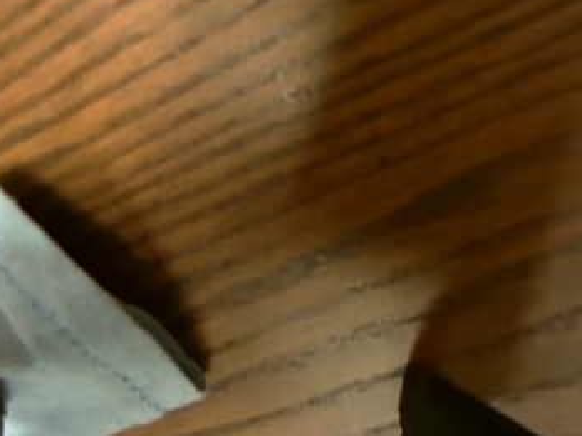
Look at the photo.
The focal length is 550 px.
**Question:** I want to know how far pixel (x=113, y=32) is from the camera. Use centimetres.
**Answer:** 8.2

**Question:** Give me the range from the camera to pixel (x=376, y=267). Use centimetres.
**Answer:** 9.3

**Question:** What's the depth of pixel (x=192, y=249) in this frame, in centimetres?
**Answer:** 9.6

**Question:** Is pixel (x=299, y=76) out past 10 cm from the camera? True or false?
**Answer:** false

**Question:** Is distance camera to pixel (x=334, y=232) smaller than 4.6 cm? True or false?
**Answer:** false

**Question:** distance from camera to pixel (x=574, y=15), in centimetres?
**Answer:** 7.6

